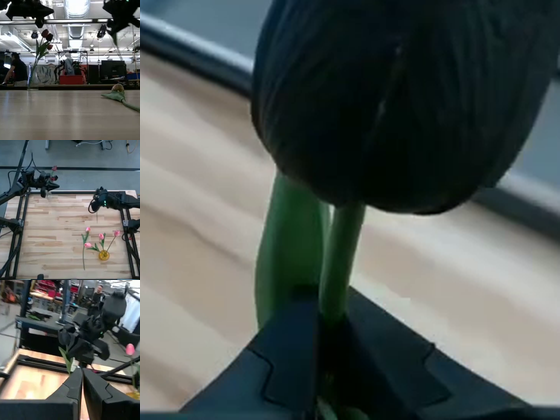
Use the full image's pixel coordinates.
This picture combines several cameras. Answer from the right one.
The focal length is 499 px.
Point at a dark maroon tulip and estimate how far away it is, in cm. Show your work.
Pixel: (409, 80)
Endpoints: (252, 85), (548, 85)
Size in the image = 548 - 252 = 296 px
Physical size ≈ 4.7 cm
Depth = focal length × physical size / size in the image = 499 × 4.7 / 296 = 7.9 cm
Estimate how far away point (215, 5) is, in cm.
172.7
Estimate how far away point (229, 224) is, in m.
0.394
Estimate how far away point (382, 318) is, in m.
0.087
